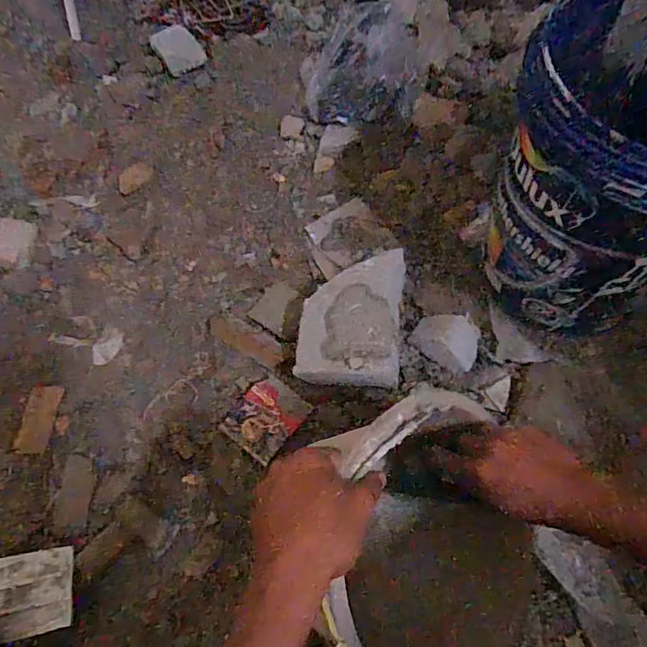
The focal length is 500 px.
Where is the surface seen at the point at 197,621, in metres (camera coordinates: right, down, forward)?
(-0.155, 0.368, 0.611)

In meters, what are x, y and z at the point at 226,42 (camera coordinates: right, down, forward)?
(-0.204, -0.590, 1.038)

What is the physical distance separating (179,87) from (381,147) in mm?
435

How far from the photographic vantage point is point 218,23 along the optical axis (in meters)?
1.08

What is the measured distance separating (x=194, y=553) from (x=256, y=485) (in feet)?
0.37

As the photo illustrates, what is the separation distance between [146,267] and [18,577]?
0.47 metres

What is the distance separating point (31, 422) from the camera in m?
0.73

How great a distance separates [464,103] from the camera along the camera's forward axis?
92.4 centimetres

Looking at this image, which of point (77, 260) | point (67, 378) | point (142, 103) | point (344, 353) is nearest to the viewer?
point (344, 353)

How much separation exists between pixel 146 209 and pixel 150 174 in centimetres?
8.2

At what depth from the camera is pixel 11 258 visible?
864 mm

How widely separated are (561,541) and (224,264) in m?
0.62

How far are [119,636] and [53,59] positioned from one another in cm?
110.4

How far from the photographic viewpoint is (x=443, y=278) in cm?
81.5

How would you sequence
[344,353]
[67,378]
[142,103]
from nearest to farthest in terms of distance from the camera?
[344,353]
[67,378]
[142,103]

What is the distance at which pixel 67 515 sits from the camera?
66.9 centimetres

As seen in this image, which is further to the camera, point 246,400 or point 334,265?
point 334,265

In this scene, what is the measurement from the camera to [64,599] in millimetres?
581

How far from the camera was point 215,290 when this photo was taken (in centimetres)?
81.1

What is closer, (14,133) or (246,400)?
(246,400)

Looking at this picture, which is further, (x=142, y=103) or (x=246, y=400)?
(x=142, y=103)

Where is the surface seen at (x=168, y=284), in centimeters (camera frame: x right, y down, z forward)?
(-25.7, -6.4, 82.2)

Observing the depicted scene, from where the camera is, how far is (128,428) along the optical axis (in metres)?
0.72
